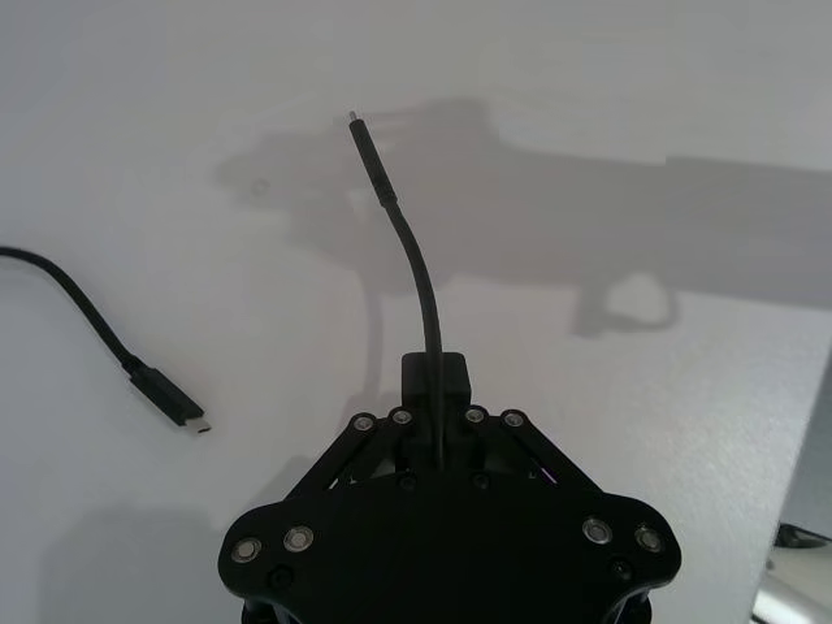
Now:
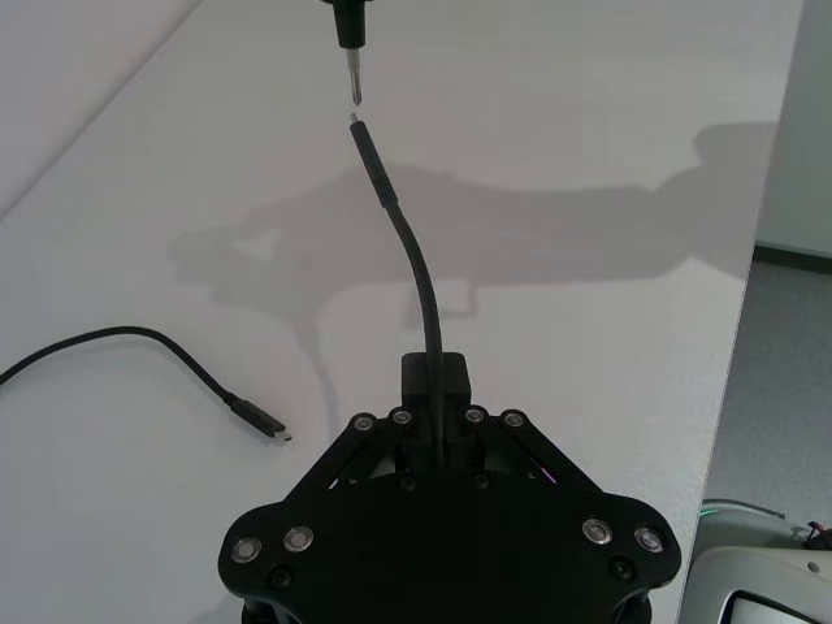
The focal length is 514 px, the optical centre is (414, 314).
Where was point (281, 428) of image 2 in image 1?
[196, 413]
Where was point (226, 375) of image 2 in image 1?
[134, 331]
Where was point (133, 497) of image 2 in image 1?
out of view
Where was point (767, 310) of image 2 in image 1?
hidden
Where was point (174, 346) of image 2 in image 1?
[68, 283]
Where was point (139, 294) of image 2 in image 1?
[31, 206]
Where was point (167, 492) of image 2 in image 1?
[33, 482]
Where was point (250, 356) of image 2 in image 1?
[169, 309]
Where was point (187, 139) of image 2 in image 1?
out of view
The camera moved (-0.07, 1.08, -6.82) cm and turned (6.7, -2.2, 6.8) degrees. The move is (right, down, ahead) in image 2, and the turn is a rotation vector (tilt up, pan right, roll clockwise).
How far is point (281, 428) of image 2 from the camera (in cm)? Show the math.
In image 1: (196, 413)
Lens distortion: small
With the camera's turn undone = (196, 413) rotated by (-6.7, 2.2, -6.8) degrees = (229, 500)
Disparity in y = 500 - 428 = 72 px
Pixels from centre = 500 - 314 = 186 px
Depth = (focal length × move down - pixels from centre × move ahead) / disparity = (514 × 1.08 - 186 × (-6.82)) / 72 = (555.12 - (-1268.52)) / 72 = 1823.64 / 72 = 25.3 cm
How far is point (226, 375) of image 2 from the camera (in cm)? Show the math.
In image 1: (134, 331)
Lens distortion: small
With the camera's turn undone = (134, 331) rotated by (-6.7, 2.2, -6.8) degrees = (163, 423)
Disparity in x = 163 - 226 = -63 px
Pixels from centre = 163 - 414 = -251 px
Depth = (focal length × move right - pixels from centre × move ahead) / disparity = (514 × (-0.07) - (-251) × (-6.82)) / (-63) = (-35.98 - 1711.82) / (-63) = -1747.8 / (-63) = 27.7 cm
